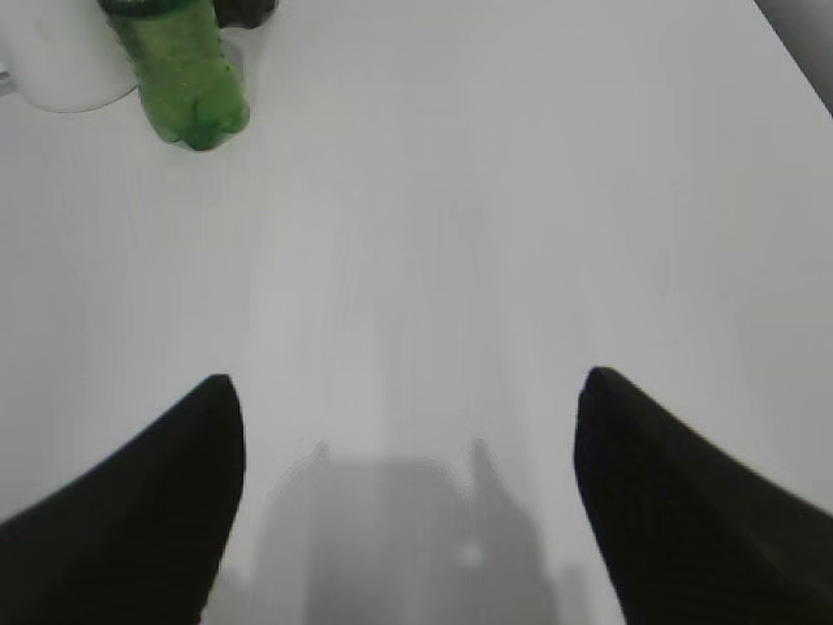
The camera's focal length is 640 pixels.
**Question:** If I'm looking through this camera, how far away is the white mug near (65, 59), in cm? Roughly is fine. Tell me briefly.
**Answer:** It's 40 centimeters away.

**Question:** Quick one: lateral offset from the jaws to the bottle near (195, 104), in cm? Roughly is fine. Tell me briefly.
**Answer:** It comes to 12 centimeters to the left.

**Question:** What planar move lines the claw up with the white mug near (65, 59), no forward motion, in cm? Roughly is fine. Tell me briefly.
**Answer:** Go 21 centimeters to the left and 4 centimeters up.

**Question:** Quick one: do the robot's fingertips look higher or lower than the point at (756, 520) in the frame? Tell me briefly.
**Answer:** The robot's fingertips are higher in the frame.

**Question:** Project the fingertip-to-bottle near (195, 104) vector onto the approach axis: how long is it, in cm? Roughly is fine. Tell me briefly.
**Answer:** It's 29 centimeters.

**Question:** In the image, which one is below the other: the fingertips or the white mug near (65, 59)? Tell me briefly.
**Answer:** In the image, the fingertips are below the white mug near (65, 59).

